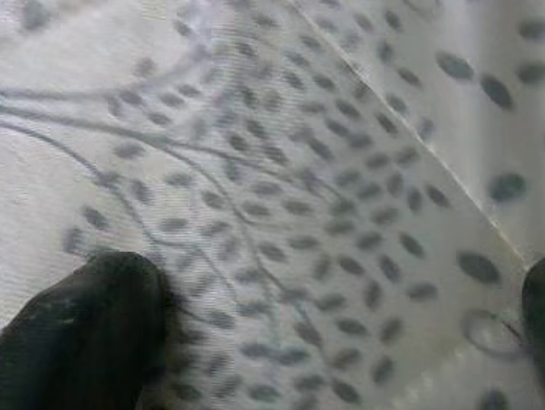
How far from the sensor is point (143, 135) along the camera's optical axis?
4.45 inches

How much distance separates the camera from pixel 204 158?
0.11 metres

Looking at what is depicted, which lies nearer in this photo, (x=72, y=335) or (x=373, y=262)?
(x=72, y=335)

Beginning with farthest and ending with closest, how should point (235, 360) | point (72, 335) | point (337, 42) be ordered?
point (337, 42)
point (235, 360)
point (72, 335)

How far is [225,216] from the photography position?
0.11m

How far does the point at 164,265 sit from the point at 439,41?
0.07 metres

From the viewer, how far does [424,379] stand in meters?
0.10

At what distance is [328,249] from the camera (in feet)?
0.34

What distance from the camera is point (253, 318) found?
0.10 m

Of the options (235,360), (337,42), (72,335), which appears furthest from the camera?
(337,42)

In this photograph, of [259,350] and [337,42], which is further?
[337,42]

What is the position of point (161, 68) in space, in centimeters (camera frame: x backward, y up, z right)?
(-11.9, 2.7, -2.2)

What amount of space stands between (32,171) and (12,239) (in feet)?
0.04

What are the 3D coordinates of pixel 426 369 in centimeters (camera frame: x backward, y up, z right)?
(-9.5, -2.8, 2.6)

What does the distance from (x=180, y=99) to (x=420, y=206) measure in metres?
0.05

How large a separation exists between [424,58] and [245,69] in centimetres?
3.6

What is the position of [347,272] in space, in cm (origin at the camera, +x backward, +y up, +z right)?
(-10.2, -1.2, 1.3)

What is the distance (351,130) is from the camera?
11.3 centimetres

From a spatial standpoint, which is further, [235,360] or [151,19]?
[151,19]

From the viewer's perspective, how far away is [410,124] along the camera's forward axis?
0.374ft

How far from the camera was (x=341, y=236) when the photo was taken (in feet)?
0.34

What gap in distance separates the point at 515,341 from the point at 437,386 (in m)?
0.02

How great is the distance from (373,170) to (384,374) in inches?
1.49
